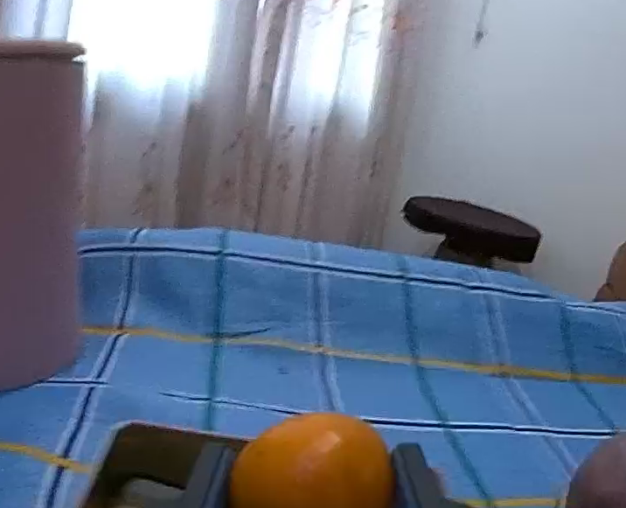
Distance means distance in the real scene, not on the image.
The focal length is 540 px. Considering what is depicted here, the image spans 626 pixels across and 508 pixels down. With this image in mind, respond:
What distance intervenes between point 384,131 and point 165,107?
4.552 ft

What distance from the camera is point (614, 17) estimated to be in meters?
2.120

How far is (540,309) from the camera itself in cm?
46.0

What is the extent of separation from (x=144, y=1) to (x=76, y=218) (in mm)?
971

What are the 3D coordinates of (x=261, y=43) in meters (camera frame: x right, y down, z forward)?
(-0.143, -0.606, 1.443)

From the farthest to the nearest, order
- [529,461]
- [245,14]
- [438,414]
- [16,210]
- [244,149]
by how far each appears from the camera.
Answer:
[244,149] > [245,14] > [438,414] > [529,461] > [16,210]

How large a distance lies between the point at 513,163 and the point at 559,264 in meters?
0.544

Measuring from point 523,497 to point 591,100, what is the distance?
2.497 m

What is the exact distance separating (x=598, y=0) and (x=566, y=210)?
42.79 inches

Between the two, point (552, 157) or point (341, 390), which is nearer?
point (341, 390)

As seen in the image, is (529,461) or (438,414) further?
(438,414)

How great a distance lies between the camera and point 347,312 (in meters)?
0.431

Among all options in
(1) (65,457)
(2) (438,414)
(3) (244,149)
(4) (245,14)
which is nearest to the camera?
(1) (65,457)

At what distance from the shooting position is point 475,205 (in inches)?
95.62

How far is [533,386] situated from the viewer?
41.1 centimetres

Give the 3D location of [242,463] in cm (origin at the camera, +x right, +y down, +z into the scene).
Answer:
(-1.5, 4.3, 10.4)

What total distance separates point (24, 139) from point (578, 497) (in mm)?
313

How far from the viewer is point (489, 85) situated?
247.4 cm

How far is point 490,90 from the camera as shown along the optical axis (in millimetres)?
2477

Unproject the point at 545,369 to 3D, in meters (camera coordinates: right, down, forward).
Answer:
(0.205, 0.097, 0.431)

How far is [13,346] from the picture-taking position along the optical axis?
29.4cm

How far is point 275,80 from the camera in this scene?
1592 millimetres

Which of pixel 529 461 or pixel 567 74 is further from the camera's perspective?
pixel 567 74
